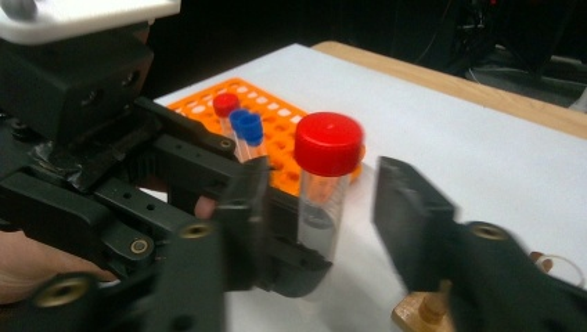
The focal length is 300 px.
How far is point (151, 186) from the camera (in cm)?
16.1
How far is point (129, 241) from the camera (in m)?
0.081
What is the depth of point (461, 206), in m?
0.280
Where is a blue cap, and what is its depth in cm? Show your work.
Position in the image: (249, 122)
Edges: (248, 114), (257, 144)
Apparent span = sqrt((257 - 248)^2 + (144 - 114)^2) = 31 px
Physical span ≈ 2.2 cm
Distance from the camera = focal length * physical span / apparent span = 300 * 2.2 / 31 = 21.3 cm
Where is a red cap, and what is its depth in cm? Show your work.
Position in the image: (328, 133)
Edges: (295, 141), (362, 147)
Apparent span = sqrt((362 - 295)^2 + (147 - 141)^2) = 67 px
Physical span ≈ 1.6 cm
Distance from the camera = focal length * physical span / apparent span = 300 * 1.6 / 67 = 7.2 cm
